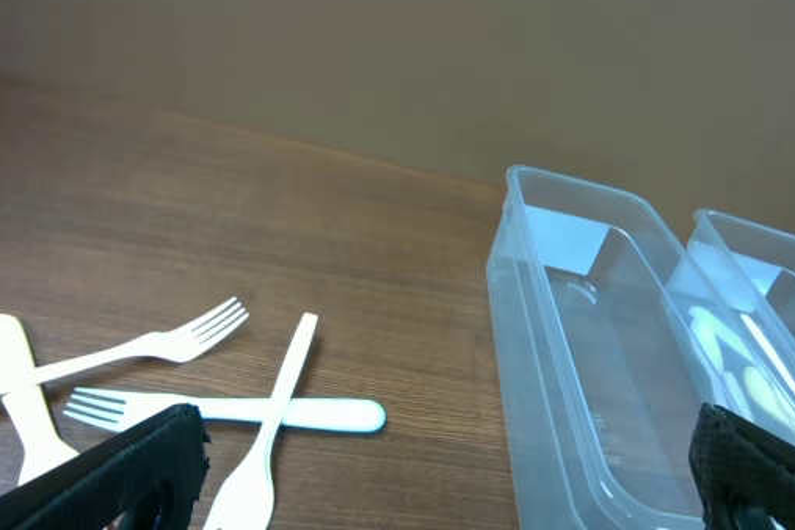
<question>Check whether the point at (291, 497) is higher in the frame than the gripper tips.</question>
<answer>No.</answer>
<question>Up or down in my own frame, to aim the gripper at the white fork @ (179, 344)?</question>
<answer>Down.</answer>
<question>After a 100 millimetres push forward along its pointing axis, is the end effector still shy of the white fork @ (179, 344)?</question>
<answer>Yes.</answer>
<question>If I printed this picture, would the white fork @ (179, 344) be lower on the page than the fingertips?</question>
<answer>No.</answer>
